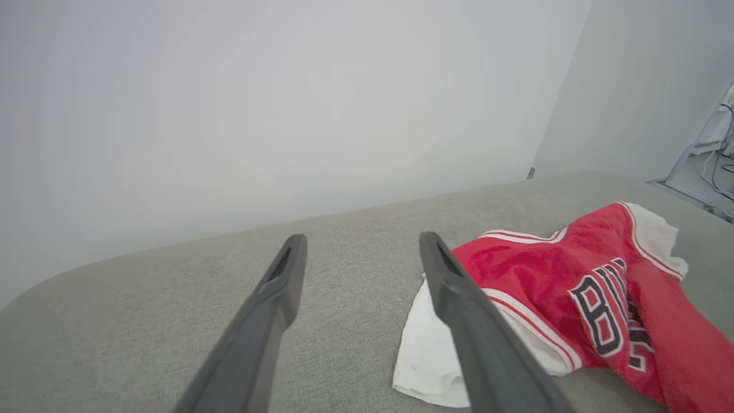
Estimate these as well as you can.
Kindly provide the distance between the spot at (198, 332) and the spot at (425, 55). (in cm)
52.2
How do the spot at (74, 319) and the spot at (372, 108) compare, which is closer to the camera?
spot at (74, 319)
The spot at (425, 55) or the spot at (198, 332): which one is farther away from the camera?
spot at (425, 55)
Guess how far the spot at (632, 163) is from the lens. (in cm)
105.8
